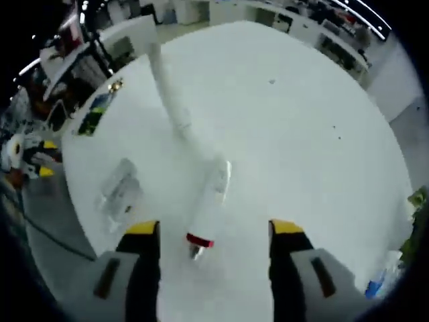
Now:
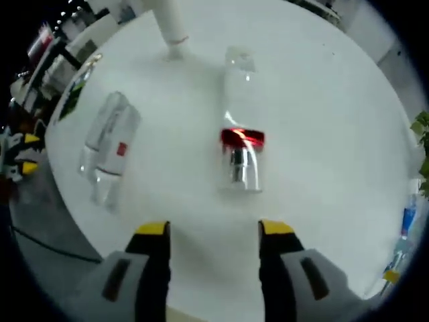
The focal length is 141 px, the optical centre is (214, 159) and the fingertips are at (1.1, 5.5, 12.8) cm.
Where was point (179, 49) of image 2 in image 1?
[183, 132]
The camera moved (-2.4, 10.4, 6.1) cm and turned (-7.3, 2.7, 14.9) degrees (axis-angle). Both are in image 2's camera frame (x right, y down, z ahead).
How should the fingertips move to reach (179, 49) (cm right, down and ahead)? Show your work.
Same point in image 1: (183, 132)
Lens distortion: too large to triangulate
Depth by eye ≈ 15.6 cm
Right of the camera ≈ -5.2 cm
Down from the camera ≈ -16.4 cm
Offset = (right, down, depth) − fingertips = (-5.2, -16.4, 15.6) − (1.1, 5.5, 12.8) = (-6.3, -21.9, 2.8) cm
Between the fingers? no
